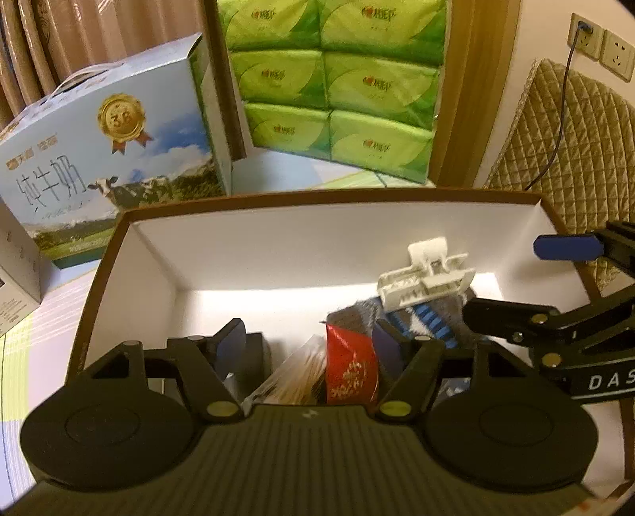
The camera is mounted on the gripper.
[request] Let me know the depth of the spot at (239, 284). In cm, please.
[reply] It's 27.3 cm away.
[request] Where along the depth axis is the spot at (426, 492), counting from the camera, in cm?
[reply] About 3.5 cm from the camera.
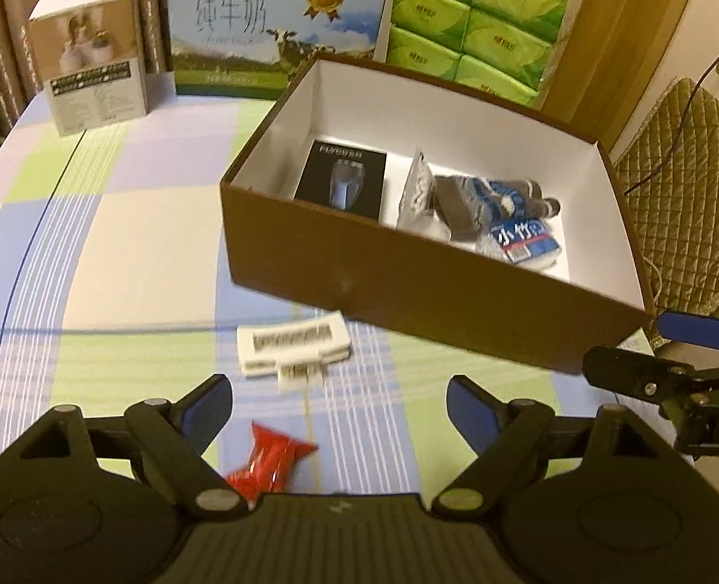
[request] Let me know the depth of the spot at (225, 55). In cm, please.
[reply] It's 46.0 cm away.
[request] Where along the depth axis is the spot at (399, 422), counting from the camera, in cm?
[reply] About 31.3 cm from the camera.
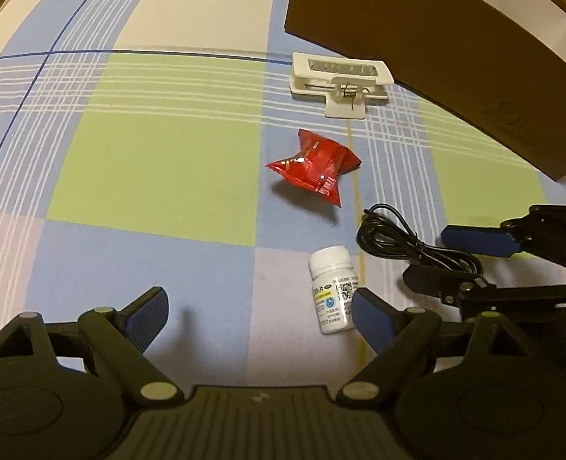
[request] Let me know the depth of the spot at (465, 267). In cm, please.
[reply] It's 20.6 cm away.
[request] Where along the depth axis is the spot at (350, 120), counting from the camera, in cm?
[reply] About 26.9 cm from the camera.
